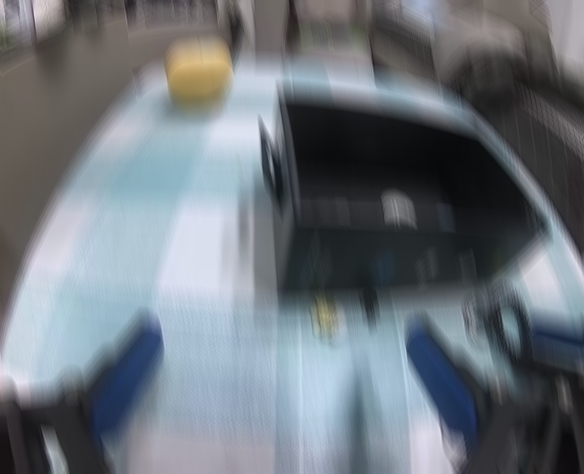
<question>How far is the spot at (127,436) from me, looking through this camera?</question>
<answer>~9.6 centimetres</answer>
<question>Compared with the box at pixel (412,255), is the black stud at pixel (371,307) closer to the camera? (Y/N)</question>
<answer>N</answer>
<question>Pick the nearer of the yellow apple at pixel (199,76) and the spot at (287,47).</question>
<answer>the yellow apple at pixel (199,76)</answer>
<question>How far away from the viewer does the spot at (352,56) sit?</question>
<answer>~121.5 centimetres</answer>
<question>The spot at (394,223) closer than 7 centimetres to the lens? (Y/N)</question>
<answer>N</answer>
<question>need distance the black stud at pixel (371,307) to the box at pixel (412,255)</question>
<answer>~4.2 centimetres</answer>
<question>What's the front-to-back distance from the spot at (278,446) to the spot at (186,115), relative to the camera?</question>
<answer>~17.1 centimetres</answer>
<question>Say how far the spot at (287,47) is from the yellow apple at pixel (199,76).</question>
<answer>~153.5 centimetres</answer>
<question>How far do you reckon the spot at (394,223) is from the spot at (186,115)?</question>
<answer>~26.3 centimetres</answer>
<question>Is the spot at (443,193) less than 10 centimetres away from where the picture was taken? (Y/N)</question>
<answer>N</answer>
